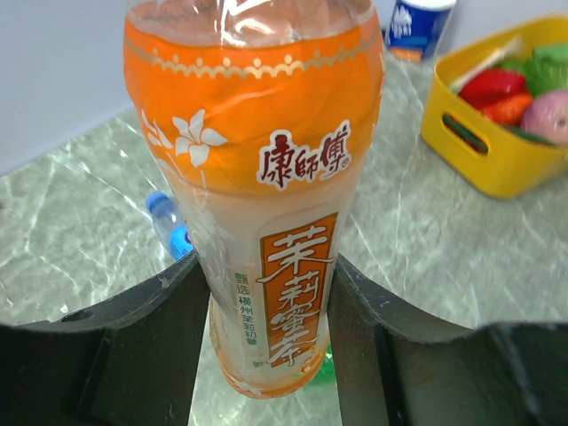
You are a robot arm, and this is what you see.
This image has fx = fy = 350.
Prompt: Find the left/right offset of the yellow bin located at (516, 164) relative to the tips of the gripper.
A) right by 289 mm B) left by 289 mm
Response: A)

Prompt: fingertips to the yellow bin, forward component along the gripper's axis only?
A) 111 mm B) 52 mm C) 239 mm D) 514 mm
Response: C)

Prompt: In 3D, how far are the fingertips from the orange bottle?
A) 184 mm B) 95 mm
Response: B)

